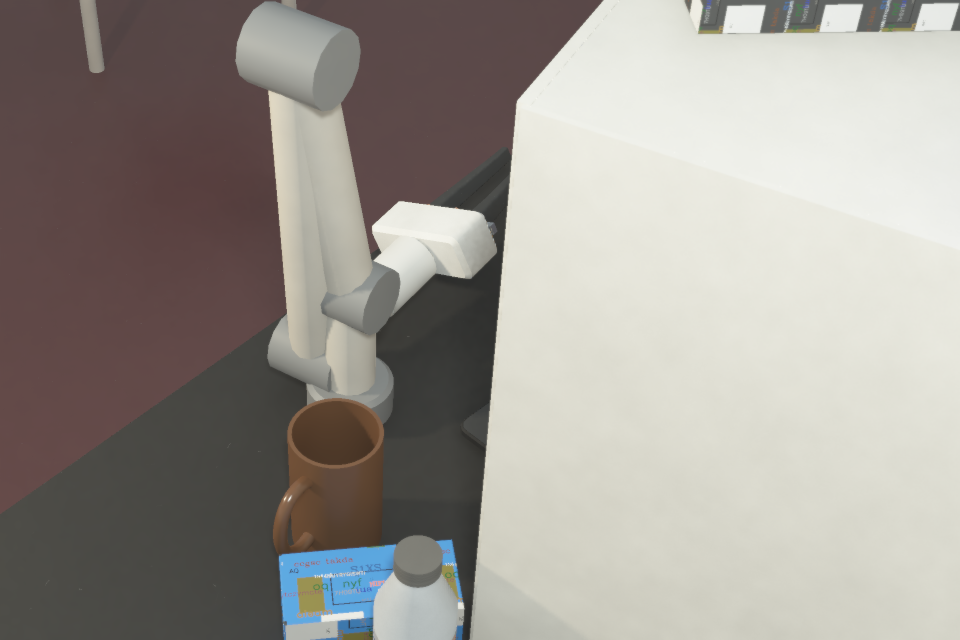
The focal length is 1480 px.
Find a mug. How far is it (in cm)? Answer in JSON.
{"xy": [332, 491], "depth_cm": 103.9}
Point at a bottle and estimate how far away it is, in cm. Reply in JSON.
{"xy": [416, 595], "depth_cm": 90.1}
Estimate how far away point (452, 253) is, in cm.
123.3
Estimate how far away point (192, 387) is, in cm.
122.5
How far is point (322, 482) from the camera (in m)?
1.034
